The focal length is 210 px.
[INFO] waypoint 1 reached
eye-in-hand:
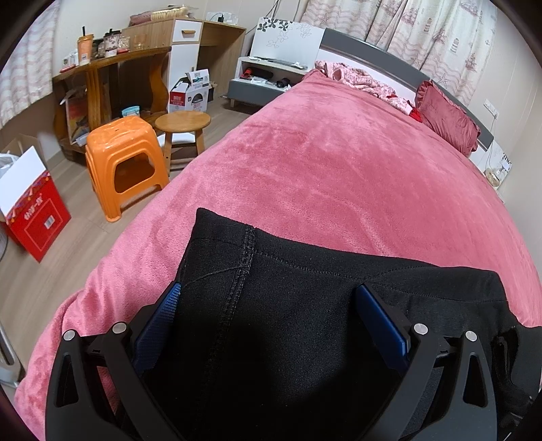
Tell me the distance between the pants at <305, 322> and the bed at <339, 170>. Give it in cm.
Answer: 18.7
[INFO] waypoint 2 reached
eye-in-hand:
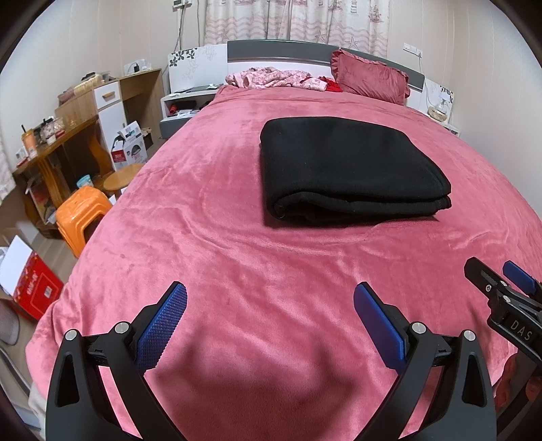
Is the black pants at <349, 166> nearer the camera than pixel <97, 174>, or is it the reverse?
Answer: black pants at <349, 166>
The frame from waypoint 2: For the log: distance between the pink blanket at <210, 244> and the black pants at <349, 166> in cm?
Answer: 19.7
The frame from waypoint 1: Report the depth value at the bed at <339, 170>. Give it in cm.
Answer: 23.2
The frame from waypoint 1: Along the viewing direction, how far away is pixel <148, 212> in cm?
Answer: 15.3
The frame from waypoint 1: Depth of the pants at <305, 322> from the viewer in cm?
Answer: 10.1
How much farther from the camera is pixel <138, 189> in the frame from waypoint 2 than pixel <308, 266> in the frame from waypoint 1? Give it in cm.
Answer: 20.0
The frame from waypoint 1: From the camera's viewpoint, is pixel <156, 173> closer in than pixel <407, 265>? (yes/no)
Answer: no
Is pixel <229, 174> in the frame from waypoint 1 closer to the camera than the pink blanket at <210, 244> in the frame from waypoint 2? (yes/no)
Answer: yes
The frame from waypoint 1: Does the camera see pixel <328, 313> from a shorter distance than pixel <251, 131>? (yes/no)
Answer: yes
